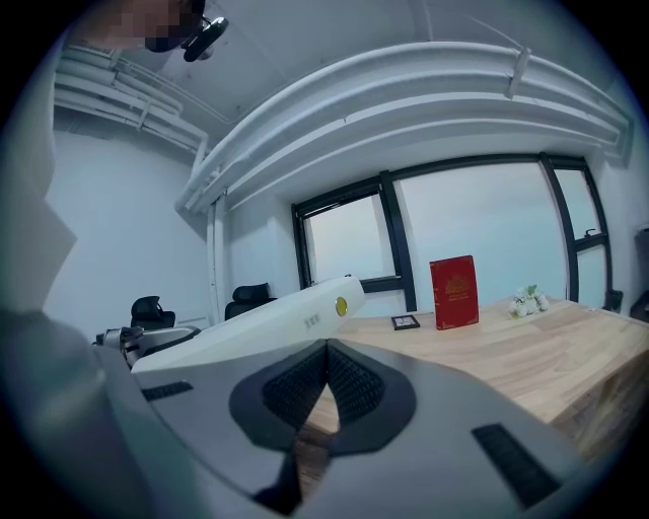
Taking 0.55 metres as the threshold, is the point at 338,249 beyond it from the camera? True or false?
true
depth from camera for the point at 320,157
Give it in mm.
1073 millimetres
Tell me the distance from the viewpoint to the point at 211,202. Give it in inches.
51.4 inches
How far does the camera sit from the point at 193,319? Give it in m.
1.260 metres
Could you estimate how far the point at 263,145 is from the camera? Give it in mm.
884 millimetres
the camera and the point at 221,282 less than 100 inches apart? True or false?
true
